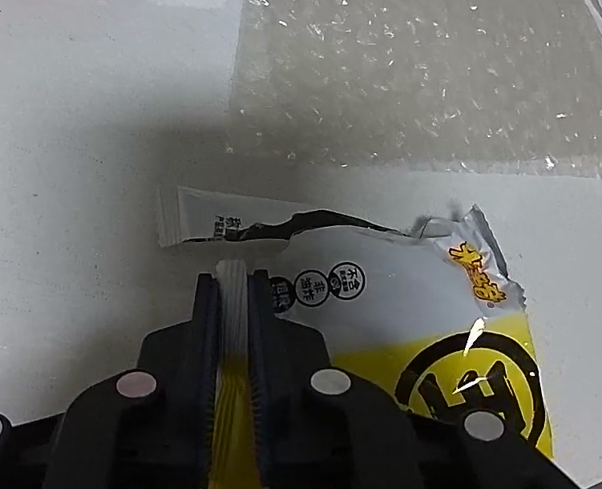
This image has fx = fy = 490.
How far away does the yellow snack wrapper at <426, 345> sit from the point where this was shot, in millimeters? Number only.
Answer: 115
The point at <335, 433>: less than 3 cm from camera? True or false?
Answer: false
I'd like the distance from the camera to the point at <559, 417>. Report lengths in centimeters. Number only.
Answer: 15
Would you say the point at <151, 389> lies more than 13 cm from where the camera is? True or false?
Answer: false
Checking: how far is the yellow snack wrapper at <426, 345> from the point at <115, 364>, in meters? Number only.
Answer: 0.08
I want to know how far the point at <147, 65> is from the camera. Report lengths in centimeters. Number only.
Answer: 15
